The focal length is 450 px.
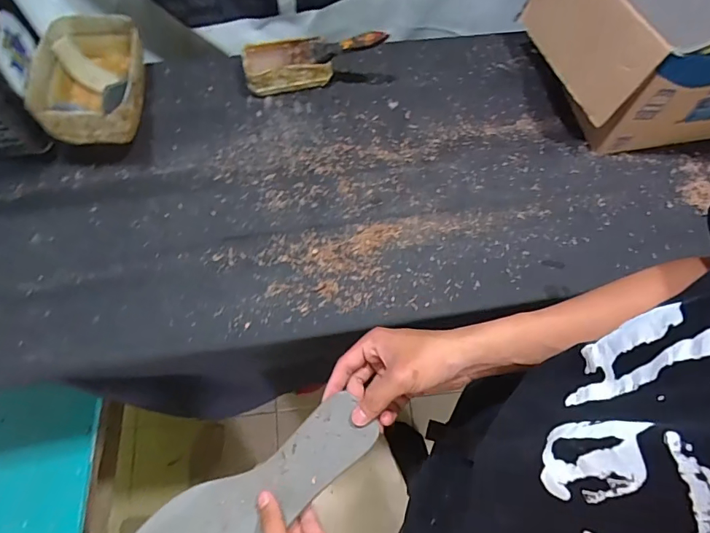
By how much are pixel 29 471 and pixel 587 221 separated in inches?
36.08

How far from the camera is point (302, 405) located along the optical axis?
1.36 metres

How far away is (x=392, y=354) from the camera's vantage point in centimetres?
41.2

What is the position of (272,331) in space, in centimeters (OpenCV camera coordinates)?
(-9.7, 7.7, 53.0)

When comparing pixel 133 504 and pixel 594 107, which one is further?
pixel 133 504

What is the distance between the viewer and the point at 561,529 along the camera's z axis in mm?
278

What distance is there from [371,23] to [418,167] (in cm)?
41.7

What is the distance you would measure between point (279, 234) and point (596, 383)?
0.40 meters

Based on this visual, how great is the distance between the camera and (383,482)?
1321 millimetres

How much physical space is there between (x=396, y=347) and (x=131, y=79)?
0.49m

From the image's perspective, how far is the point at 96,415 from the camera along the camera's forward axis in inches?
28.90

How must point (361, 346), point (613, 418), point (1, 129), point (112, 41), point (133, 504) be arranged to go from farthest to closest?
point (133, 504)
point (112, 41)
point (1, 129)
point (361, 346)
point (613, 418)

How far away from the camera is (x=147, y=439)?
1278 mm

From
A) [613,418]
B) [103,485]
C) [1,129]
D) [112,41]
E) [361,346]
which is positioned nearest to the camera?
[613,418]

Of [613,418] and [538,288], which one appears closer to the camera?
[613,418]

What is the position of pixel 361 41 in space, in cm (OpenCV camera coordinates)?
(0.9, -30.7, 61.1)

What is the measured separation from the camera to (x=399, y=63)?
70.0 cm

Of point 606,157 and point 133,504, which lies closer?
point 606,157

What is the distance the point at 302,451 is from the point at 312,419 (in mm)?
29

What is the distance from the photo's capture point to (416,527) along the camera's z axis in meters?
0.47

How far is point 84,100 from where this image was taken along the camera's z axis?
62.7 cm

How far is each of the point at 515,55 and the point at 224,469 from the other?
1224 millimetres

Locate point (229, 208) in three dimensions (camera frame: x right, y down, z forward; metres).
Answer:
(-0.164, -0.077, 0.589)
